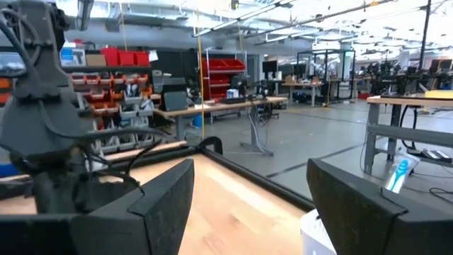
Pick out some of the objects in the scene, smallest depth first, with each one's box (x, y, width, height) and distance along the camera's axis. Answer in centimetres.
blue and white tube: [385, 159, 25, 34]; 30.2 cm
wooden workbench: [0, 154, 304, 101]; 42.7 cm
cardboard box: [86, 55, 20, 12]; 195.6 cm
red storage bin: [101, 48, 19, 19]; 201.5 cm
orange storage bin: [110, 89, 13, 12]; 205.9 cm
red storage bin: [119, 51, 16, 15]; 207.2 cm
black power strip: [407, 149, 46, 15]; 209.0 cm
red storage bin: [134, 52, 16, 15]; 215.1 cm
wooden workbench: [365, 96, 88, 78]; 223.2 cm
black computer monitor: [159, 84, 29, 26]; 226.7 cm
wooden workbench: [154, 96, 133, 44]; 271.4 cm
red storage bin: [202, 59, 25, 11]; 522.8 cm
red shelf: [202, 59, 44, 41]; 523.9 cm
red storage bin: [222, 59, 23, 11]; 540.6 cm
black computer monitor: [262, 60, 15, 13]; 545.3 cm

